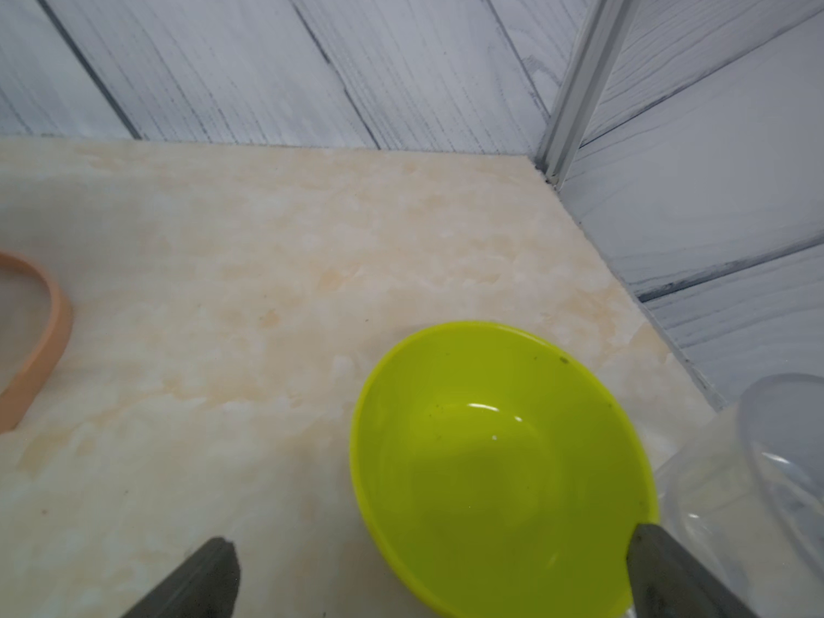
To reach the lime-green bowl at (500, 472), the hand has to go right.
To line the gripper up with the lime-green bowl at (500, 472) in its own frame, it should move 3.7 cm right and 4.4 cm down.
